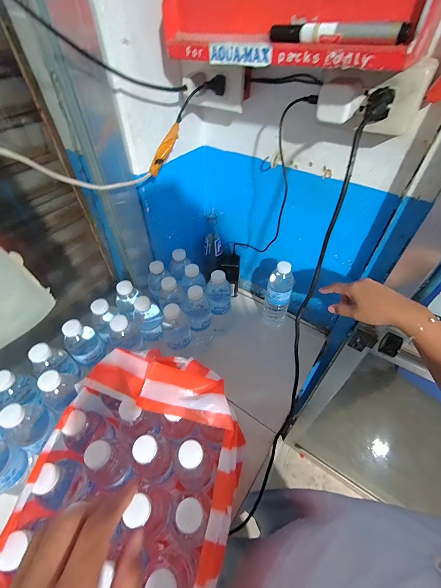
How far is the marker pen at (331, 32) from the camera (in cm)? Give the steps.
Edges: (269, 33), (410, 33)
True size across the view ≈ 14.4 cm
Size in the image = 410 − 269 = 141 px
Focal length ≈ 260 px
Depth = focal length × true size ÷ size in the image = 260 × 14.4 ÷ 141 = 26.6 cm
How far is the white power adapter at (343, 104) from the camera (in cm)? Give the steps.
Edges: (317, 98), (365, 98)
True size across the view ≈ 6.3 cm
Size in the image = 365 − 317 = 48 px
Depth = focal length × true size ÷ size in the image = 260 × 6.3 ÷ 48 = 34.1 cm
